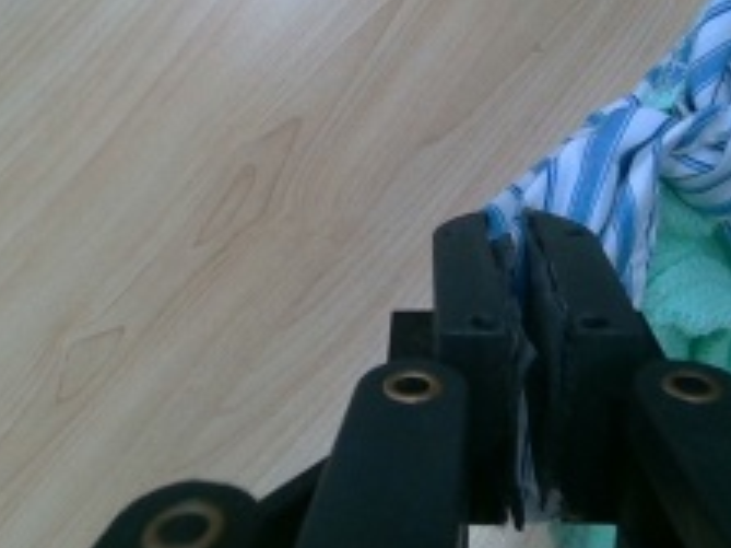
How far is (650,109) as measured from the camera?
9.6 centimetres

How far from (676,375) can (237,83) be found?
24.7 centimetres

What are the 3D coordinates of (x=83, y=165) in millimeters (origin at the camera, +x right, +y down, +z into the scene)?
(-109, -43, 287)

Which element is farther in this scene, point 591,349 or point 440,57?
point 440,57

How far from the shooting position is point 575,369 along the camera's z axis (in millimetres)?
72

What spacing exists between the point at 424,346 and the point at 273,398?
0.155m

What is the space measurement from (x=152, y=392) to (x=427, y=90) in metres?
0.144

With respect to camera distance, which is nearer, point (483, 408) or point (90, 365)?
point (483, 408)

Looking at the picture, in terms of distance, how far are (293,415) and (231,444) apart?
0.85 inches

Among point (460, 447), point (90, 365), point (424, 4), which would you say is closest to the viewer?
point (460, 447)

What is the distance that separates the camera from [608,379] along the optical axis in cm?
7.2

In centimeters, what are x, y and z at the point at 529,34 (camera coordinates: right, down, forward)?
(6.3, -9.2, 26.5)

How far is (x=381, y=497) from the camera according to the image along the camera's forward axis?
0.058 m

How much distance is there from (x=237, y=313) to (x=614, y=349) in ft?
0.624

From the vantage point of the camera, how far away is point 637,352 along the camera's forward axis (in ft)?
0.234

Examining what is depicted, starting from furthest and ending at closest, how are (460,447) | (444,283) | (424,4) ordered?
(424,4) → (444,283) → (460,447)

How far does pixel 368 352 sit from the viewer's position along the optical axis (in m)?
0.232

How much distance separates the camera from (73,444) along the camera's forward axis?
0.244 meters

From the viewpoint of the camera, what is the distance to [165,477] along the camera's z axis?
0.233 metres

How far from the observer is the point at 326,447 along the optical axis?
0.739 feet

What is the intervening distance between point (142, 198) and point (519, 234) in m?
0.209

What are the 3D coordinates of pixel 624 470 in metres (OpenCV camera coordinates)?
(0.028, 0.021, 0.074)

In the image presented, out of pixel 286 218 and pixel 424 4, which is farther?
pixel 424 4
